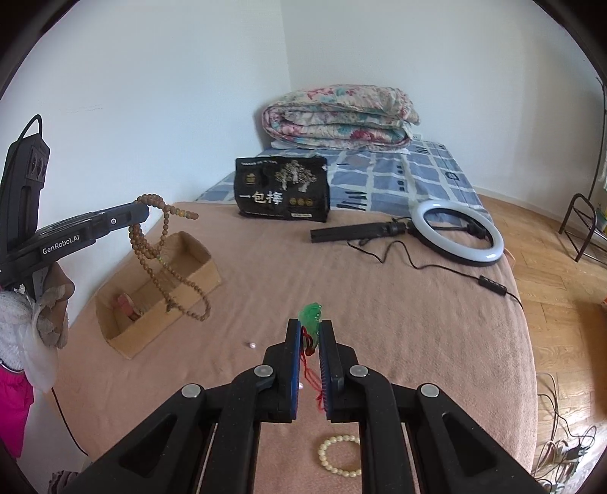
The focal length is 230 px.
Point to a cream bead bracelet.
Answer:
[338,455]

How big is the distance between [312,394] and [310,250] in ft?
0.94

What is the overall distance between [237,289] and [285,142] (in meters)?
0.94

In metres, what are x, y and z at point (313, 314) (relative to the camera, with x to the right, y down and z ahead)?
(0.005, 0.029, 0.136)

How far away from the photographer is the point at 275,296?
398mm

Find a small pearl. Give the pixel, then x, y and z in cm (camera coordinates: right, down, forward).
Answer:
[251, 344], at (-8.0, 12.1, 33.1)

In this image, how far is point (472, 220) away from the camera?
1.669 feet

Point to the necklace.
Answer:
[167, 262]

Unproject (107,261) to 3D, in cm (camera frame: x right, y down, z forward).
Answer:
(-56.0, -0.7, 48.7)

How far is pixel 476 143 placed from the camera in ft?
3.52

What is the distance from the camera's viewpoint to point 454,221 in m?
0.52

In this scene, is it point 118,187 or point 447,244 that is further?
point 118,187

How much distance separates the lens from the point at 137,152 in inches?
19.78

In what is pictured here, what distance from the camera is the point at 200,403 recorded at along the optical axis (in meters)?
0.06

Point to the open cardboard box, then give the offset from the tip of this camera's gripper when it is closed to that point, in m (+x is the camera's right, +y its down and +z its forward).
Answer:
(197, 273), offset (-0.185, -0.020, 0.243)

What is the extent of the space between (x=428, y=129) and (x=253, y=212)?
1.32 meters

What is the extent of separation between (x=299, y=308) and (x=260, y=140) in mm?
1057

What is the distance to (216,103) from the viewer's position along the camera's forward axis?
0.74 m

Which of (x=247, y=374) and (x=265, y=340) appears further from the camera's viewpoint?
(x=265, y=340)

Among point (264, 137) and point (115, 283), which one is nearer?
point (115, 283)

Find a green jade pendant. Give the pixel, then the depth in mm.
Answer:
(311,315), 135 mm

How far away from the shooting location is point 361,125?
0.93 m
